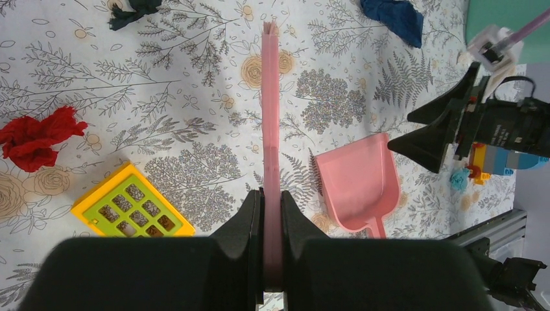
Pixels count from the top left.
### what depth is the surface at (437, 21) at
1) 239 millimetres 2) 496 millimetres 3) 55 millimetres 4) 115 millimetres
2

### Could you estimate how much farther the multicoloured toy-brick vehicle at (499, 159) is from the camera than the red scrap at (35, 139)?
1) 694 millimetres 2) 473 millimetres 3) 219 millimetres 4) 322 millimetres
4

### Tell me if the surface at (533, 130) is farther away than the surface at (531, 194).
1) Yes 2) No
2

### Give the 3D distance separating the multicoloured toy-brick vehicle at (499, 159) and the table at (243, 139).
1) 369 millimetres 2) 544 millimetres
2

